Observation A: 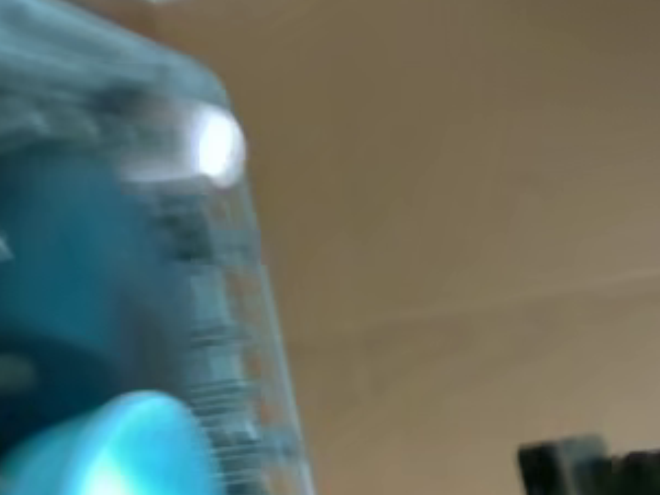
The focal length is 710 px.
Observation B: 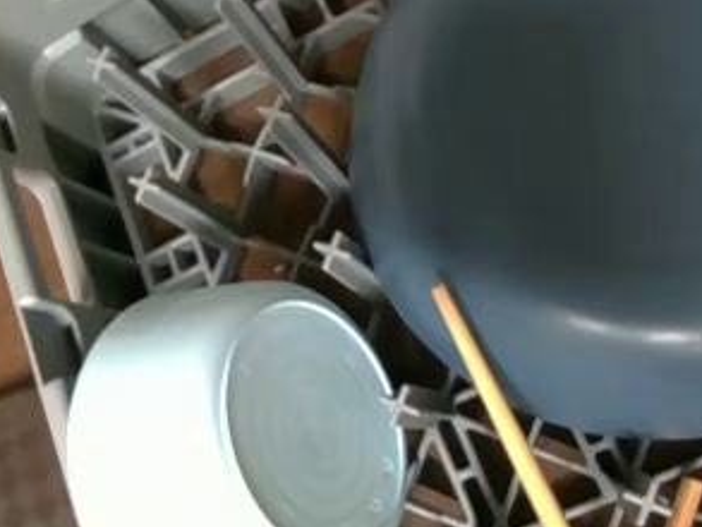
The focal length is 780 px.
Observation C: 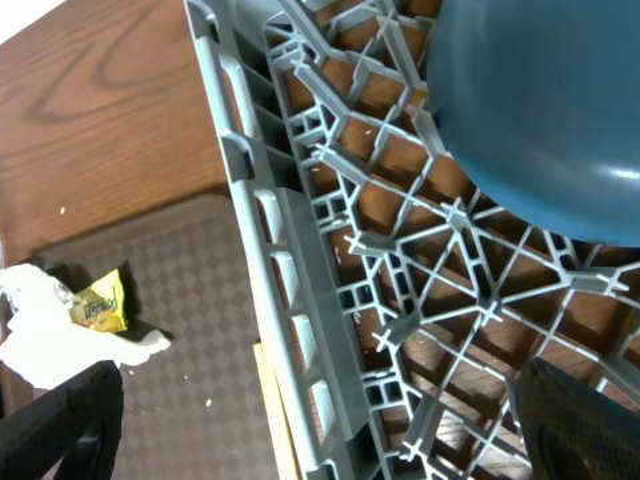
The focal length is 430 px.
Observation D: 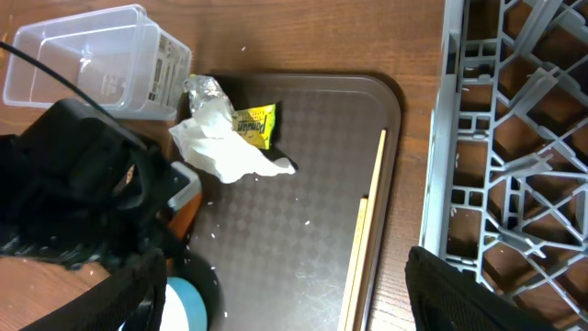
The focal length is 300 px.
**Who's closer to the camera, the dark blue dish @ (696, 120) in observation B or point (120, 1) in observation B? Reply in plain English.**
Looks like the dark blue dish @ (696, 120) in observation B.

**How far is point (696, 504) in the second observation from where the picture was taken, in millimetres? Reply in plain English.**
The depth is 263 millimeters.

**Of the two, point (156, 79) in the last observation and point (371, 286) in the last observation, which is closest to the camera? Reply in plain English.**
Going with point (371, 286) in the last observation.

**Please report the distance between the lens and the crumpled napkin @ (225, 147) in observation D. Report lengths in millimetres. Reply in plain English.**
Close to 355 millimeters.

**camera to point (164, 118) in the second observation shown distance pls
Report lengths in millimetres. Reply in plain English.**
It's 333 millimeters away.

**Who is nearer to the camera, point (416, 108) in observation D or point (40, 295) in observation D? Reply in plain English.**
Should be point (416, 108) in observation D.

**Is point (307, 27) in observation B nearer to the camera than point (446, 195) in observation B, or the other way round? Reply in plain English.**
Point (446, 195) in observation B is closer to the camera.

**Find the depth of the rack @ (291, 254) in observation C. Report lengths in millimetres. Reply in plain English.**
It's roughly 267 millimeters from the lens.

